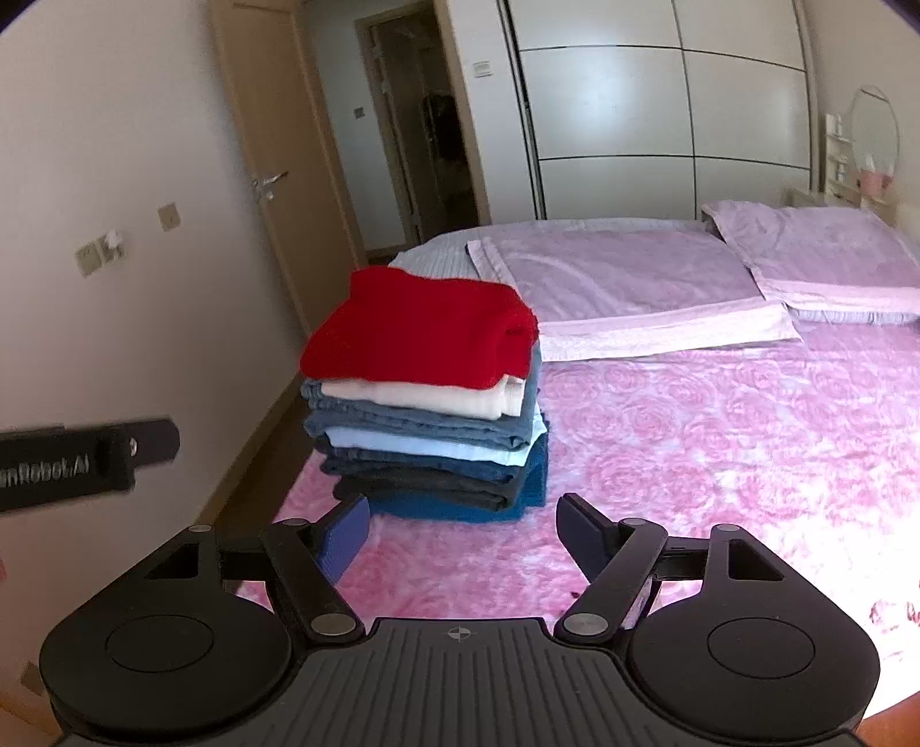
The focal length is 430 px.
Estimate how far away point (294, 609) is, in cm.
6.2
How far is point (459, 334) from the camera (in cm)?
45.5
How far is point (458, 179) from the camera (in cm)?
383.6
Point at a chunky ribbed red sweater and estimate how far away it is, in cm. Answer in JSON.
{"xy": [401, 325], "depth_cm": 47.0}
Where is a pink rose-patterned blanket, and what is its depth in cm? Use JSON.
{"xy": [790, 442], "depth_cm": 58.0}
